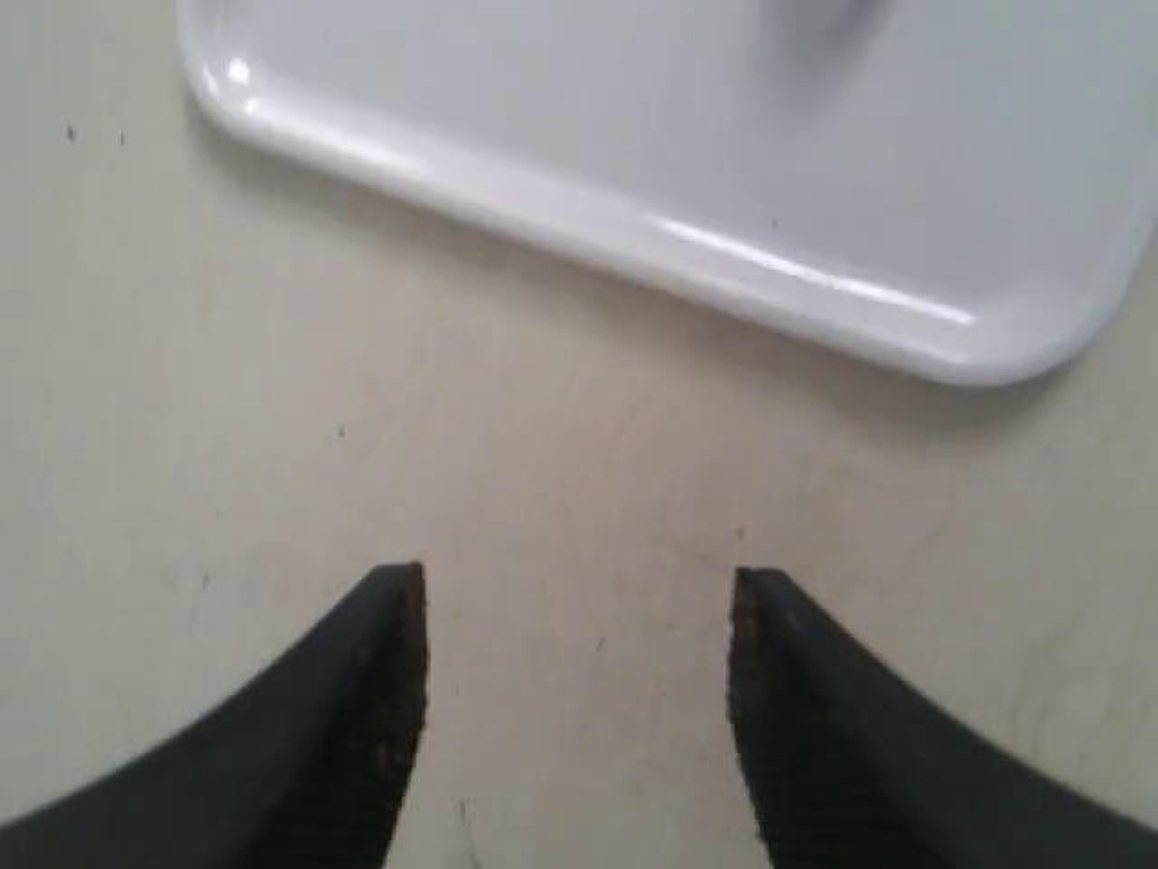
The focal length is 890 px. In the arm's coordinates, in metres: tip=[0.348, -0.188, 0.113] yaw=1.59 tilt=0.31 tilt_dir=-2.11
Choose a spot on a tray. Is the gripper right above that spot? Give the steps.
Tray: pixel (911, 185)
Spot straight below the gripper: (706, 420)
Gap right in the picture ≈ 0.048 m
Gap up in the picture ≈ 0.062 m
Picture right, in the arm's axes = (cos(yaw), sin(yaw)) = (cos(1.59), sin(1.59)) = (-0.019, 1.000)
Picture up, in the arm's axes = (-sin(yaw), cos(yaw)) = (-1.000, -0.019)
Move = gap right * picture right + gap up * picture up = 0.048 * (-0.019, 1.000) + 0.062 * (-1.000, -0.019) = (-0.063, 0.047) m
Target = tip + move = (0.348, -0.188) + (-0.063, 0.047) = (0.285, -0.141) m
Length of the move = sqrt((-0.063)^2 + 0.047^2) = 0.079 m
Lined up (within 0.02 m)? 0.079 >= 0.02, so no
